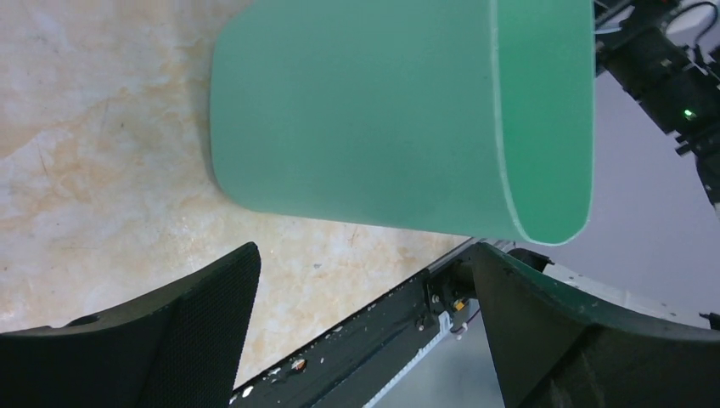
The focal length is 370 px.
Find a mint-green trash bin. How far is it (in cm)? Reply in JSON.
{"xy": [401, 108], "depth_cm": 16.9}
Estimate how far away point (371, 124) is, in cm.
18.4
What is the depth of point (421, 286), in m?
0.573
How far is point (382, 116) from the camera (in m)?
0.178
